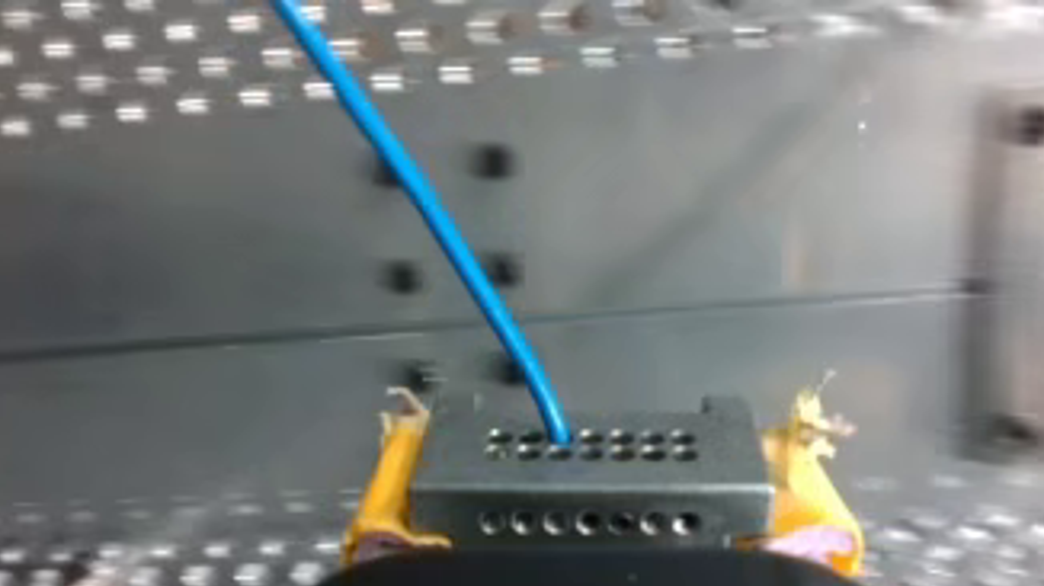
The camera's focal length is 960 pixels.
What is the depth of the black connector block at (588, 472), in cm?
11.6
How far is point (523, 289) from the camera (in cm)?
27.9
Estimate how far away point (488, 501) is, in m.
0.11
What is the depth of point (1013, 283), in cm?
25.3
